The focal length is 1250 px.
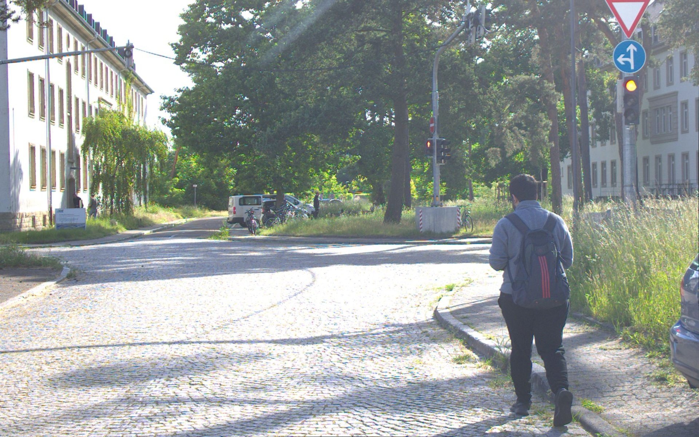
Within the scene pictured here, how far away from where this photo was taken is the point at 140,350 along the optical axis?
12866mm

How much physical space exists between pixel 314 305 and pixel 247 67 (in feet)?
145

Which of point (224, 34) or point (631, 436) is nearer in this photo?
point (631, 436)

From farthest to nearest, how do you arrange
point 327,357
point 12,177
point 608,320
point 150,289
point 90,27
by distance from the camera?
point 90,27, point 12,177, point 150,289, point 608,320, point 327,357

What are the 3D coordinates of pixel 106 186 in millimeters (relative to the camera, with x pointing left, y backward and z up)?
(14338, -74261, 1648)

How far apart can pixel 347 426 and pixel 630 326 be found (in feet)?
16.2

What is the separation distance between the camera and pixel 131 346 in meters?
13.1

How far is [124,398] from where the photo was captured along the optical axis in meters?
9.75

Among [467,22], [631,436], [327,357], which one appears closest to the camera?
[631,436]

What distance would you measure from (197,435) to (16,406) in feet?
6.70

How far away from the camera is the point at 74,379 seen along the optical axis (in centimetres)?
1087

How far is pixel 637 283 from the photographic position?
12497 millimetres

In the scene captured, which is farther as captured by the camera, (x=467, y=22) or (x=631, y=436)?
(x=467, y=22)

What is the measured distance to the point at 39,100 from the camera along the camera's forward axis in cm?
5872

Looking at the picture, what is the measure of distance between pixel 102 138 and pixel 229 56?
11.4 metres

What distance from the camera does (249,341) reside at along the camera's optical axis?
44.4 ft

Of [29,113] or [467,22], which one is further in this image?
[29,113]

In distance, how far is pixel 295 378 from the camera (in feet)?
35.6

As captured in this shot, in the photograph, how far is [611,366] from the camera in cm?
1062

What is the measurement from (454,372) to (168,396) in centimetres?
280

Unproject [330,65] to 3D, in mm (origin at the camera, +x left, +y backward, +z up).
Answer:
(666, -49759, 5894)

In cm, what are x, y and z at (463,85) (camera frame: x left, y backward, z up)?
(-437, -4677, 481)

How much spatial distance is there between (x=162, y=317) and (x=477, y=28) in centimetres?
2385
